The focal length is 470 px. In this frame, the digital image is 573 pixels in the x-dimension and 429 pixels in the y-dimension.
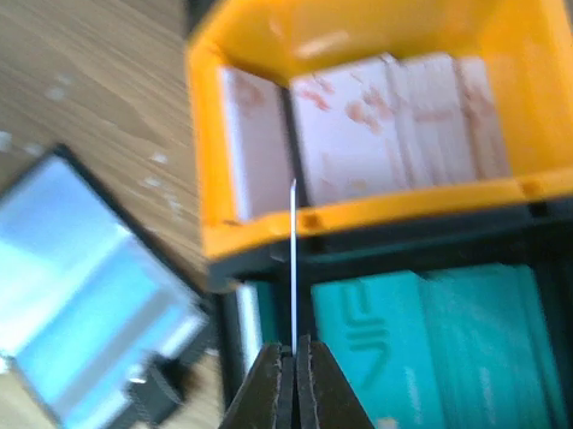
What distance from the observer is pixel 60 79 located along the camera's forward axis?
0.986ft

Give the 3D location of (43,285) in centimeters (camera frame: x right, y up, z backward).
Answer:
(-13.6, -4.0, -26.4)

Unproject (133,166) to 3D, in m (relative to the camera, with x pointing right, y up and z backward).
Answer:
(-0.092, 0.029, -0.284)

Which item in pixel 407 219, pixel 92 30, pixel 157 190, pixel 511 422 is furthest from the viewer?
pixel 92 30

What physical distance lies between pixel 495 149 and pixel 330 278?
115 millimetres

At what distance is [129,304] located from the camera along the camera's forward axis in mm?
254

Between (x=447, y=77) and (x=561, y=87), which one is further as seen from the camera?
(x=447, y=77)

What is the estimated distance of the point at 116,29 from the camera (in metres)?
0.304

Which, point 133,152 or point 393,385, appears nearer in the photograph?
point 393,385

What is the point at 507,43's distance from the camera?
0.233 meters

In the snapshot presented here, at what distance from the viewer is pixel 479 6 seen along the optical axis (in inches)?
9.14

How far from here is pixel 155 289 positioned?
25.4 cm

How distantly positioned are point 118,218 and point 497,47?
0.747 feet

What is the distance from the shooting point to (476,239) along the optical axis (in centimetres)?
18.8

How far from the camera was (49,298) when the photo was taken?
262 mm

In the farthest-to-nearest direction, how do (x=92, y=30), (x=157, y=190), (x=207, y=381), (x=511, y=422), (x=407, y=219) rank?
(x=92, y=30), (x=157, y=190), (x=207, y=381), (x=511, y=422), (x=407, y=219)

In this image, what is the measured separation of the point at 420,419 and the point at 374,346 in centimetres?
4.0

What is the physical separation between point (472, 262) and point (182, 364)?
6.30 inches

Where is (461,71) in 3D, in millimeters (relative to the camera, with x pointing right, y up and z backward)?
(99, 81, -261)

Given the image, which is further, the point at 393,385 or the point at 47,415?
the point at 47,415

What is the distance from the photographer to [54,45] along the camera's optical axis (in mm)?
306

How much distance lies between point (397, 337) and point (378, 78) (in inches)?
5.59
